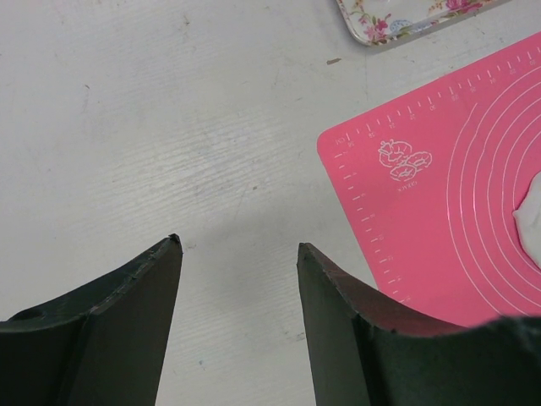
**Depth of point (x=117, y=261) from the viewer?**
~29 cm

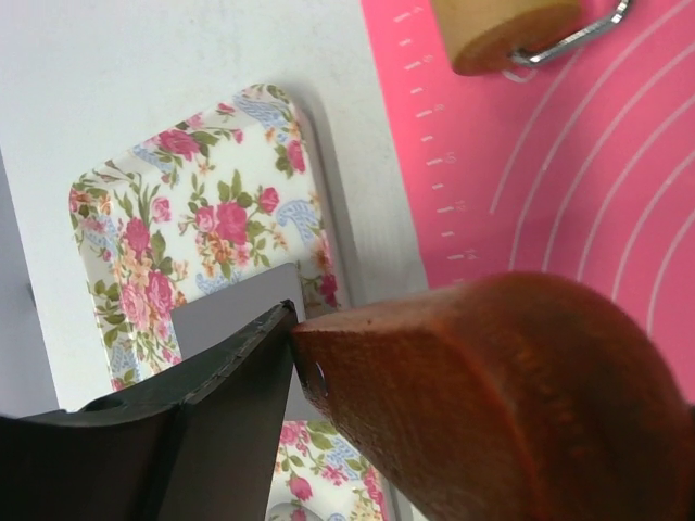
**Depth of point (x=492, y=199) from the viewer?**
~17 cm

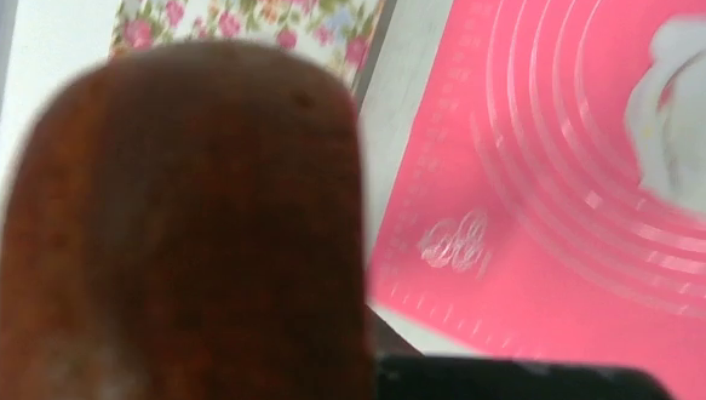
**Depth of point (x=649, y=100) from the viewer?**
~29 cm

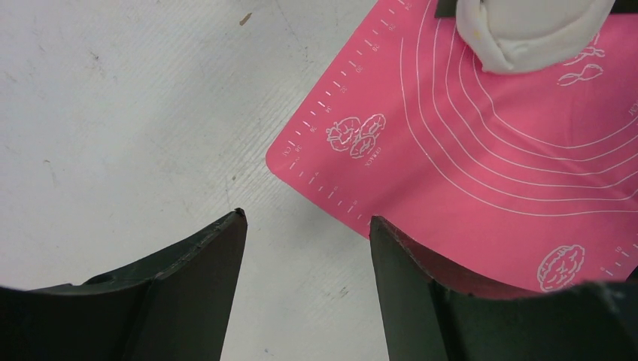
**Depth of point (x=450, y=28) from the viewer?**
~24 cm

